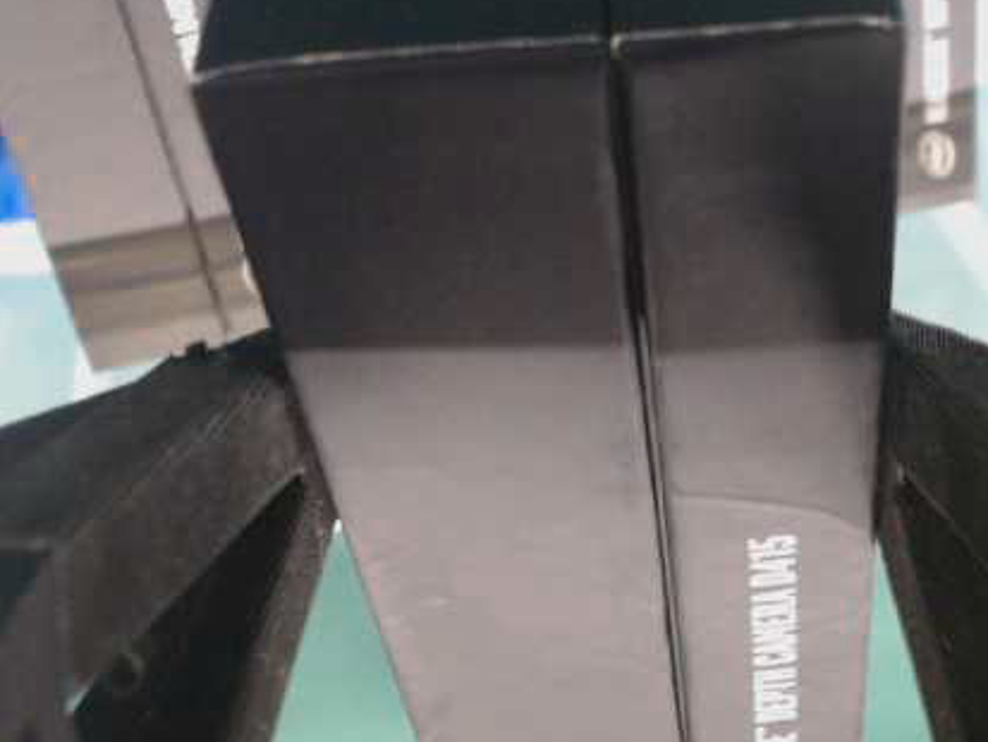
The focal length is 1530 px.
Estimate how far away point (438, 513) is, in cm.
15.3
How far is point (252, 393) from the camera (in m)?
0.136
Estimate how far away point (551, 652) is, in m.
0.170
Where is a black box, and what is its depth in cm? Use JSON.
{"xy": [757, 20], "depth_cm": 11.5}
